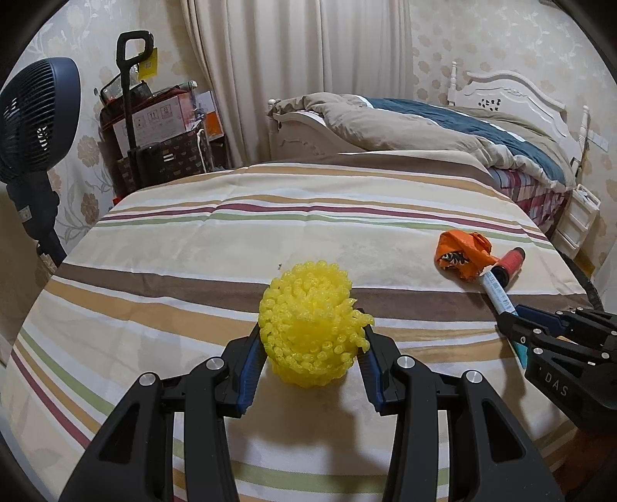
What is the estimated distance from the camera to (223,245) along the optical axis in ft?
0.77

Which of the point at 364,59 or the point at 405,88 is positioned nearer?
the point at 364,59

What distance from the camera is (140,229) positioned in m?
0.27

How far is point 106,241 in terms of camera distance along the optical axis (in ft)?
0.84

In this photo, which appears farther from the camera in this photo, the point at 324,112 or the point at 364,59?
the point at 364,59

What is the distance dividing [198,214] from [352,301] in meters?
0.26

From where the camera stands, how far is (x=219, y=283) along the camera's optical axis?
0.19 m

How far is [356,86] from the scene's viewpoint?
170.9 cm

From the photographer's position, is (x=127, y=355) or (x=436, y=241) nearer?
(x=127, y=355)

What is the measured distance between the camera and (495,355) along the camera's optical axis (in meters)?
0.13

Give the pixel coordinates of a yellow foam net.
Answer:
(311, 332)

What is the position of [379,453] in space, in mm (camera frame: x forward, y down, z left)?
(94, 108, -39)

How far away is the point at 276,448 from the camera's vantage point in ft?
0.33

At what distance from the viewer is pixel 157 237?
254mm

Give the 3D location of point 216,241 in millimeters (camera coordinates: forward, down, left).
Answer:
(238, -19, 99)

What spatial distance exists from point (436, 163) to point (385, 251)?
24.4 centimetres

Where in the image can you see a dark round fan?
(37, 112)

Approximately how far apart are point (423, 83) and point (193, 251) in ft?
9.43

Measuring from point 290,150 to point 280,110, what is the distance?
0.26 metres
